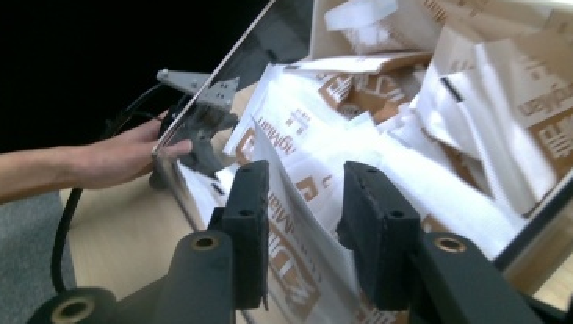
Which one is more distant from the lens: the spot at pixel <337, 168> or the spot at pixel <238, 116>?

The spot at pixel <238, 116>

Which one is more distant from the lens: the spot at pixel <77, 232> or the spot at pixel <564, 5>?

The spot at pixel <77, 232>

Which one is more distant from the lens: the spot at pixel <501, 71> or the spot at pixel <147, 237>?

The spot at pixel <147, 237>

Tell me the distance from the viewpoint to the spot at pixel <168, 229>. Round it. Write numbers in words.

Thirty-eight centimetres

